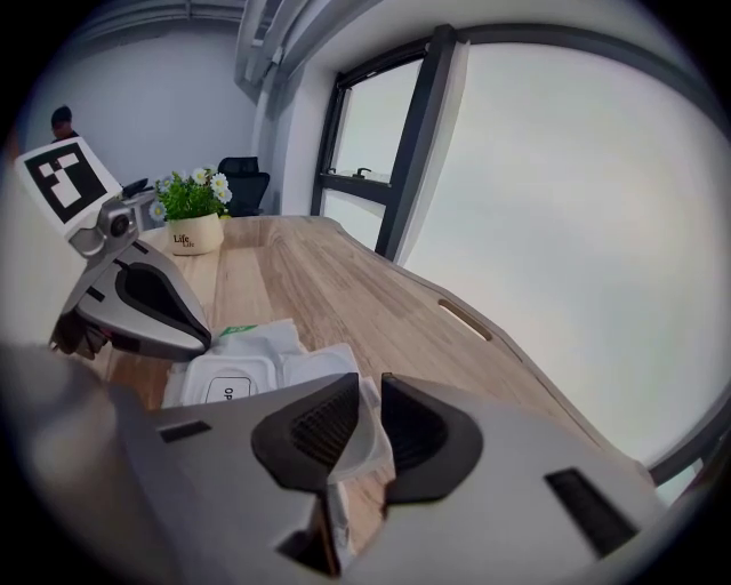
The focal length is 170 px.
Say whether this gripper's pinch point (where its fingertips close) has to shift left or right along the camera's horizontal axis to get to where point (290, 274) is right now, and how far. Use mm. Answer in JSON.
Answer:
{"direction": "left", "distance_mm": 138}

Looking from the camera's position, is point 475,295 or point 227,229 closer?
point 227,229

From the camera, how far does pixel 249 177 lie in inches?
41.44

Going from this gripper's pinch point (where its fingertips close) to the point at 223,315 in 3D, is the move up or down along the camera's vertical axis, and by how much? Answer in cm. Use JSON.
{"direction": "up", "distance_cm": 2.2}

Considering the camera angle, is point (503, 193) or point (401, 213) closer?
point (503, 193)

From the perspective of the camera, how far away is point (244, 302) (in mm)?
209

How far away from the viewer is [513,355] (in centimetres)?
24.1

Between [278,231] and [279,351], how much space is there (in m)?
0.45

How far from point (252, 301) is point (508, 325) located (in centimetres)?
75.3

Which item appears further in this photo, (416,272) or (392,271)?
(416,272)

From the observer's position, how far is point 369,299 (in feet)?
0.93

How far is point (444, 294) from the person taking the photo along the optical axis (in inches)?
14.23

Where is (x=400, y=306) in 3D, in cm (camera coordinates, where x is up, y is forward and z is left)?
(-2.5, 28.8, -4.8)

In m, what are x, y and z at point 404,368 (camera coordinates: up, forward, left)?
(-0.089, 0.188, -0.038)

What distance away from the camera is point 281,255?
0.34 m

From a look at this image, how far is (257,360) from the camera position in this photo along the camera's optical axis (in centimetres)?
11.4

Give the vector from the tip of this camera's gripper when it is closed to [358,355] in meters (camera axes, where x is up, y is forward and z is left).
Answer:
(-0.020, 0.083, 0.009)

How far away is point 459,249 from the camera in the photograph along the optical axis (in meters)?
0.64

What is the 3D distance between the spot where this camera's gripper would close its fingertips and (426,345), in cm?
14.6

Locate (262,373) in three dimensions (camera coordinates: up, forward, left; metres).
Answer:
(-0.065, 0.117, 0.088)

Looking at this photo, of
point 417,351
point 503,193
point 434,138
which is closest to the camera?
point 417,351

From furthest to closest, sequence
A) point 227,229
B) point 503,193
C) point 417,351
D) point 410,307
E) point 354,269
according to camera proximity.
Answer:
1. point 503,193
2. point 227,229
3. point 354,269
4. point 410,307
5. point 417,351

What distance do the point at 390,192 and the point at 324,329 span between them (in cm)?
71.8

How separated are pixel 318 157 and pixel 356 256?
1253 millimetres

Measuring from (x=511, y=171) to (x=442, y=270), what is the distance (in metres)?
0.46

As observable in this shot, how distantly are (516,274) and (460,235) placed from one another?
0.25 m

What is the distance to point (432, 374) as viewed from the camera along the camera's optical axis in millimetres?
188
